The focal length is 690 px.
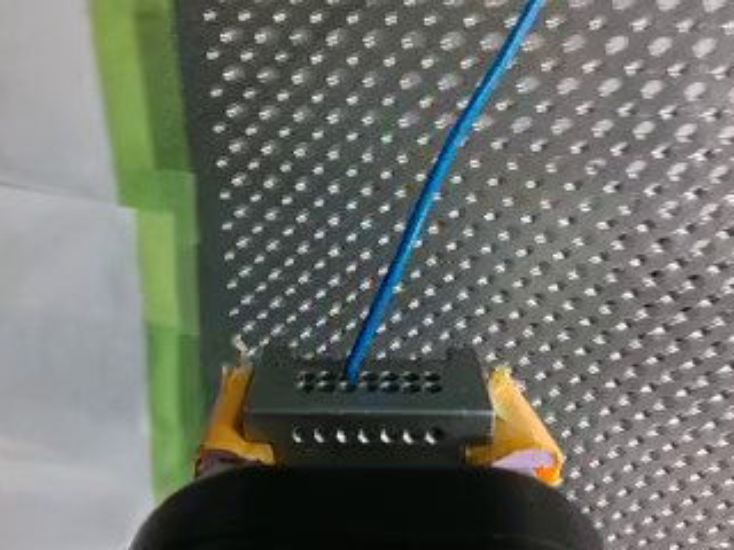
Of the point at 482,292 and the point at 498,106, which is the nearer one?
the point at 498,106

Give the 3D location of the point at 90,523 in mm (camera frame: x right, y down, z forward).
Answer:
(-235, 212, 582)

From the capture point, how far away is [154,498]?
545 mm

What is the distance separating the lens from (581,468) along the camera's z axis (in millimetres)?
449

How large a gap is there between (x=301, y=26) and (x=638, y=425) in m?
0.31

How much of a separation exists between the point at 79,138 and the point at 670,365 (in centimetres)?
38.0

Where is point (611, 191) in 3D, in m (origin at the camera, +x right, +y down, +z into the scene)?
(0.130, -0.044, 0.371)

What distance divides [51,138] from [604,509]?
428 millimetres

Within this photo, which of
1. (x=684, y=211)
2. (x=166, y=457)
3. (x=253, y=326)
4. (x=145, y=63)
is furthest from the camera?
(x=166, y=457)

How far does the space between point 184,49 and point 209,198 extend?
86mm

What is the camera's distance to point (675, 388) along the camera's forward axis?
0.41 metres

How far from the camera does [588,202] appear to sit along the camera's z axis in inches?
14.89

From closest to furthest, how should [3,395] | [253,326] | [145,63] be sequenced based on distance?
1. [145,63]
2. [253,326]
3. [3,395]

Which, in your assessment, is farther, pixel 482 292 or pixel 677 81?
pixel 482 292

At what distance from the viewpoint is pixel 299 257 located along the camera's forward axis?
427mm

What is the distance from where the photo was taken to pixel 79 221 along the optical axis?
453mm

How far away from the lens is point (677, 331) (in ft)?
1.29

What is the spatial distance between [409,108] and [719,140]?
156 mm

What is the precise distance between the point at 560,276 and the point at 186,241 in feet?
0.76

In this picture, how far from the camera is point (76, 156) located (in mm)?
433

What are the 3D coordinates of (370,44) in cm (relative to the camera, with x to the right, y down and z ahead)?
(0.2, -12.0, 36.6)

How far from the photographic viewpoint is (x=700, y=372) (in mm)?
402
